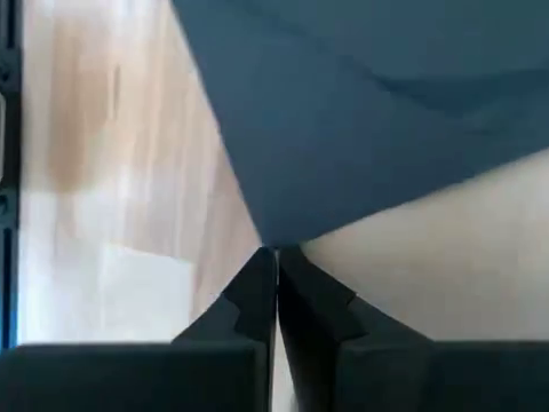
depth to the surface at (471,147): 9.1 cm
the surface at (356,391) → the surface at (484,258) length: 5.5 cm
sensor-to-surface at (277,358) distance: 11.1 cm
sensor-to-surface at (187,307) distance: 12.5 cm
